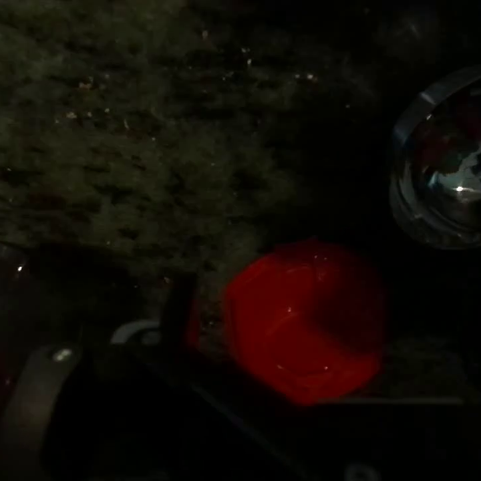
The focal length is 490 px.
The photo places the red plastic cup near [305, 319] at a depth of 17 inches.
